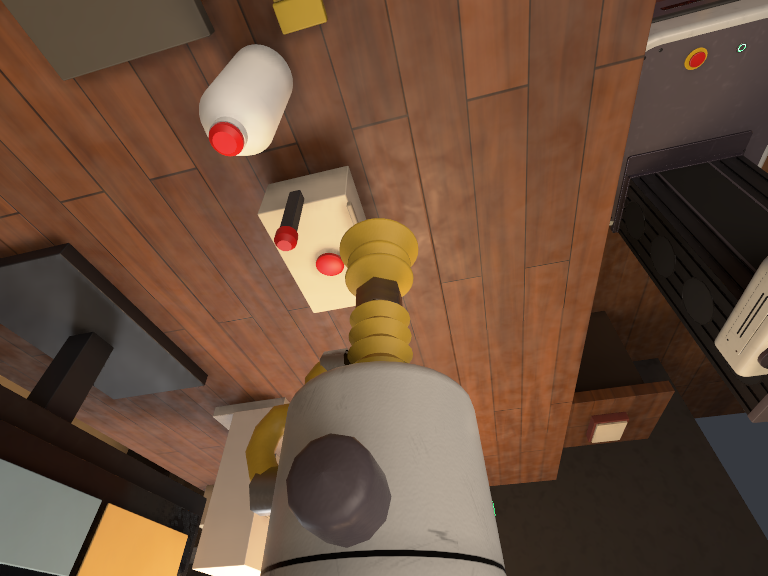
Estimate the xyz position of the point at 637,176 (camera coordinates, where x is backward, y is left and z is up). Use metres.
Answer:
(-1.133, -0.732, 0.322)

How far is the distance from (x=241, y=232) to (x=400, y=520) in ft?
2.21

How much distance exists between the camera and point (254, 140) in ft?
1.30

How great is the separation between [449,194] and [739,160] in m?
1.02

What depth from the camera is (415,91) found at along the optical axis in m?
0.51

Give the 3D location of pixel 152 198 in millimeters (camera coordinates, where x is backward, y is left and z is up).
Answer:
(-619, 365, 141)

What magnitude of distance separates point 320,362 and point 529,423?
4.168 ft

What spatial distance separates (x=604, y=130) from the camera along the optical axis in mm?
553

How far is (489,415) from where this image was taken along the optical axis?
3.825 feet

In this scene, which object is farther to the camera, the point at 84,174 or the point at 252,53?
the point at 84,174

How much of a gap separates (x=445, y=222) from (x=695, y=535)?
2019 mm

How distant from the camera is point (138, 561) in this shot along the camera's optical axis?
0.76 meters

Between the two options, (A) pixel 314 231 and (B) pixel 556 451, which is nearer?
(A) pixel 314 231

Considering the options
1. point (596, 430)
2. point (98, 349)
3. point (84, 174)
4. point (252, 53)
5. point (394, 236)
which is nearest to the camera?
point (394, 236)

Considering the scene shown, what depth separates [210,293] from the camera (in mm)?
775

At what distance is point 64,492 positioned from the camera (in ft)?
2.13

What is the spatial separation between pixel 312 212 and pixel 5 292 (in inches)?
24.82

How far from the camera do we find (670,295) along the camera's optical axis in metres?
1.04

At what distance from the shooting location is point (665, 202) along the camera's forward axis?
3.405 feet

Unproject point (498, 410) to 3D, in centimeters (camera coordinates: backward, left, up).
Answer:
(-114.4, -33.4, -35.7)

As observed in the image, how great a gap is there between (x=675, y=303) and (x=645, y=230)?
0.722 ft

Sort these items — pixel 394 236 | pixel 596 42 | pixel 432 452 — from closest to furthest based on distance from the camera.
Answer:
pixel 432 452 → pixel 394 236 → pixel 596 42
